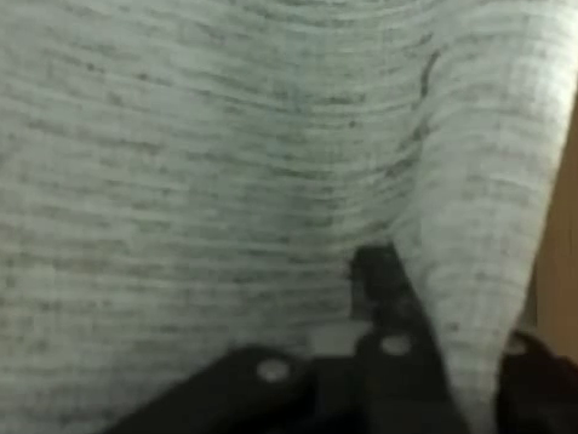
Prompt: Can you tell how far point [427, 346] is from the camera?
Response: Approximately 13.2 cm

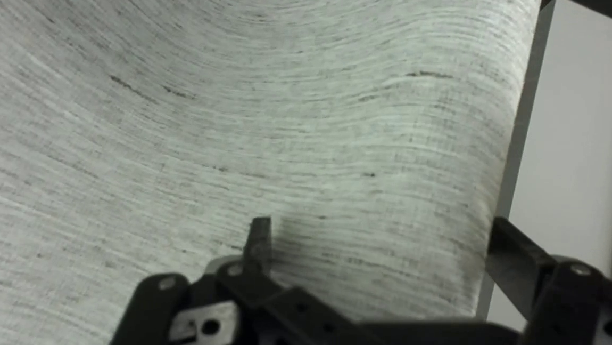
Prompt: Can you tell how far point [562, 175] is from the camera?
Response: Approximately 134.9 cm

